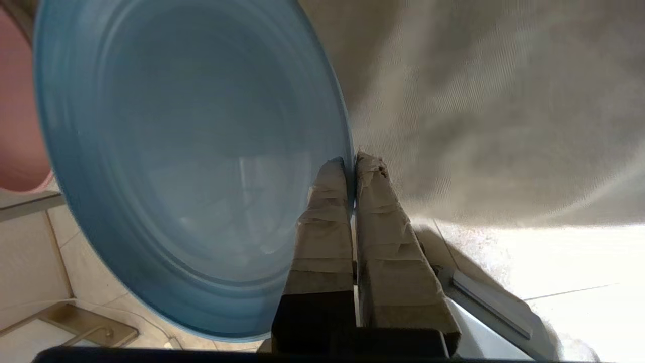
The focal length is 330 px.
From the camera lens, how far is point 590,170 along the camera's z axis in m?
0.140

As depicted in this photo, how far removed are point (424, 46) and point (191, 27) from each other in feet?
0.390

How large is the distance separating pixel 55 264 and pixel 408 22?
1990 millimetres

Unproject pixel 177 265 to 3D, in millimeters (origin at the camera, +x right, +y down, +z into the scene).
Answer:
(-96, 54, 210)

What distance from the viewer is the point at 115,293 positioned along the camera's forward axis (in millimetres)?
1425

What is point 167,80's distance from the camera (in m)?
0.189

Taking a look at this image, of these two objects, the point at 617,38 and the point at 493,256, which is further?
the point at 493,256

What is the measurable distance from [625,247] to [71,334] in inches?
76.11

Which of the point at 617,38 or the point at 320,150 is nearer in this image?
the point at 617,38

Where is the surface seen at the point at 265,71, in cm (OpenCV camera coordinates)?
(-3.0, -5.6, 16.4)

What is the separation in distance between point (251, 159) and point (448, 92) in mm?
112

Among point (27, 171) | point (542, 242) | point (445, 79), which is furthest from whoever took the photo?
point (542, 242)

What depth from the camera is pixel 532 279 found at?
1.986ft

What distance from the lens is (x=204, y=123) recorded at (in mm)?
194

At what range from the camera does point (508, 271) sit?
62.1cm

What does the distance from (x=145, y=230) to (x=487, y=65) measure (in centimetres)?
21.9

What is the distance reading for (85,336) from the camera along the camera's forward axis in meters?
1.421

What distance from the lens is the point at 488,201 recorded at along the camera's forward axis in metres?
0.177

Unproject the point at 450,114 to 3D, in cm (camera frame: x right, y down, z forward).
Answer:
(6.1, -3.3, 16.0)

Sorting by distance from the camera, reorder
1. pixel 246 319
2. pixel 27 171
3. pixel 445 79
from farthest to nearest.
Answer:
pixel 27 171 > pixel 246 319 > pixel 445 79

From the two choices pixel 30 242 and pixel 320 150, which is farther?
pixel 30 242

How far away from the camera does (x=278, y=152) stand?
0.180 metres

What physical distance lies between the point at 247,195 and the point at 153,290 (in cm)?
8.4
